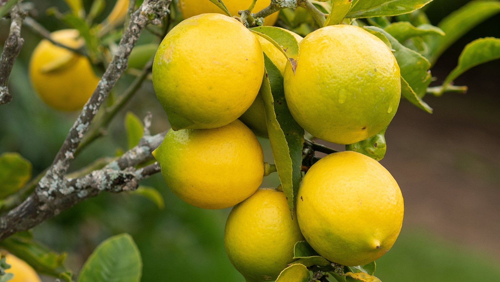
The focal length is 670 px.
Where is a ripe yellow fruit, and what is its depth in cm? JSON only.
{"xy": [343, 85], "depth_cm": 34.0}
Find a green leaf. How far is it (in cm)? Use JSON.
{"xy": [282, 132], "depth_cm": 35.0}
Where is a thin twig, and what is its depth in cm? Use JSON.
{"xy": [48, 37], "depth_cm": 58.1}
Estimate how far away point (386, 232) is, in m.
0.35
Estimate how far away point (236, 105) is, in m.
0.35
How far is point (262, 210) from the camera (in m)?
0.38
